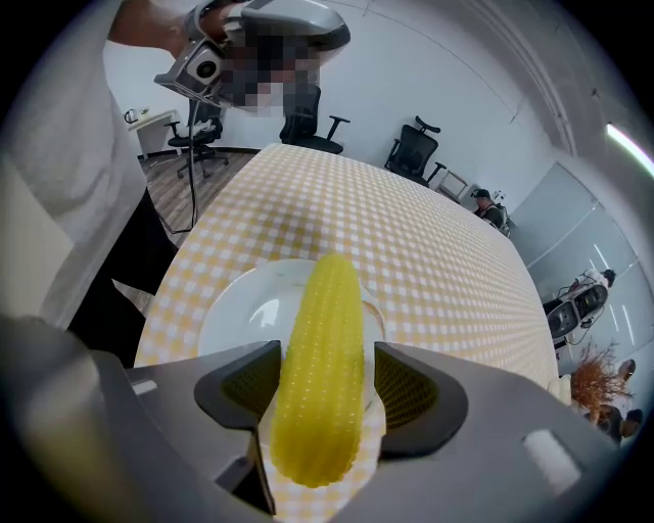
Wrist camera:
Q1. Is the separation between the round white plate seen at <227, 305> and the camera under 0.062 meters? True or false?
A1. false

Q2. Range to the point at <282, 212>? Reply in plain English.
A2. 0.200 meters.

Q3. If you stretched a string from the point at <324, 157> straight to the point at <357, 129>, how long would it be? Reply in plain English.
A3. Estimated: 1.894 meters.

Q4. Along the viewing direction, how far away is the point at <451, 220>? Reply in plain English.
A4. Estimated at 0.340 meters.

